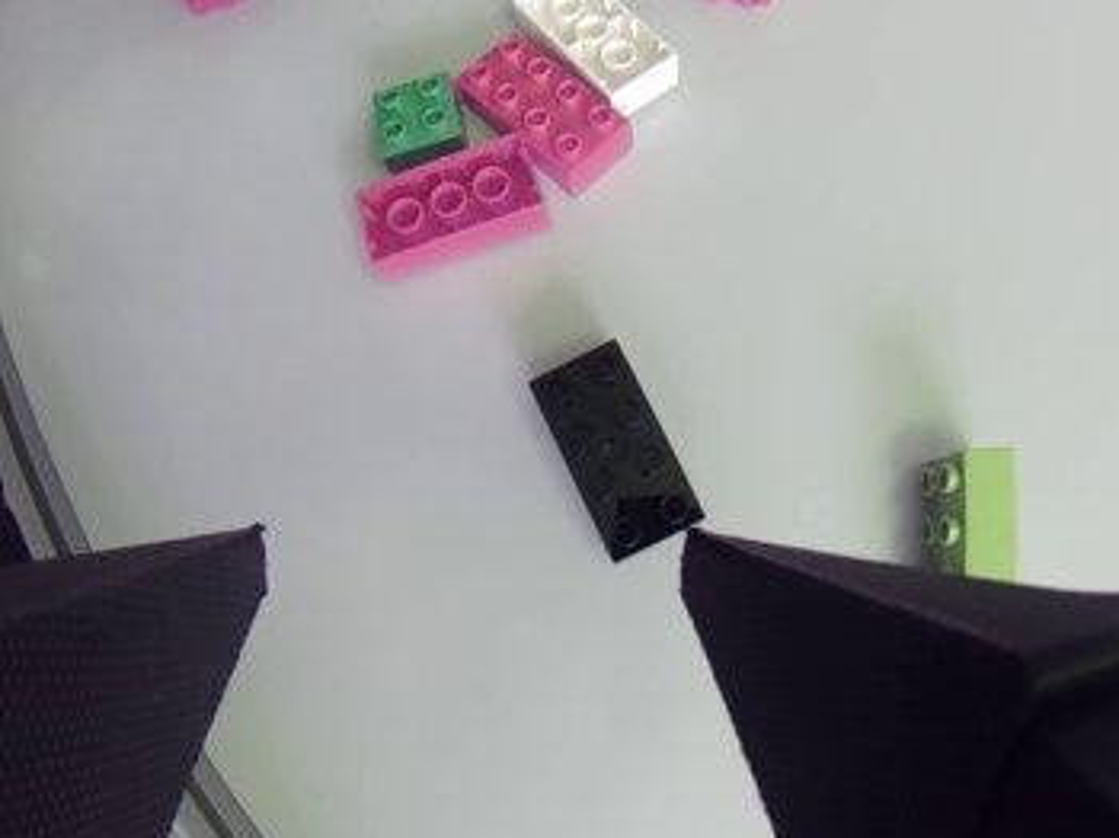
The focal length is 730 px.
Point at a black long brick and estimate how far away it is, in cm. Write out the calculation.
Position in the image: (612, 442)
Edge pixels: (569, 360), (660, 543)
Size in the image = sqrt((660 - 569)^2 + (543 - 360)^2) = 204 px
Real size: about 6.4 cm
Depth = focal length * real size / size in the image = 730 * 6.4 / 204 = 22.9 cm
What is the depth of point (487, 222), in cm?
24.2
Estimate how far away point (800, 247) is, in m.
0.238
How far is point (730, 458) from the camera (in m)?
0.228
